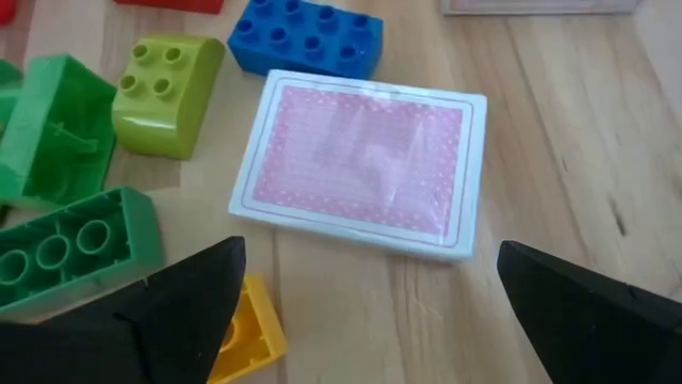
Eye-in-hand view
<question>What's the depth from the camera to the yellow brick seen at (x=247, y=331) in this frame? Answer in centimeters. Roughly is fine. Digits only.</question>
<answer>12</answer>
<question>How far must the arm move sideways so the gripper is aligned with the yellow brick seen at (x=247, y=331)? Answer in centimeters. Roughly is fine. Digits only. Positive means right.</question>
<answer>-4</answer>
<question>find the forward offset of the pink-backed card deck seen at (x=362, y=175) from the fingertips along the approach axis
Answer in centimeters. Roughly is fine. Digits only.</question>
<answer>3</answer>
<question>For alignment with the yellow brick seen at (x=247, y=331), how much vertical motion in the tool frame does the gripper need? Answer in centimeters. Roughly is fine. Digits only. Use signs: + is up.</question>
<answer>-3</answer>
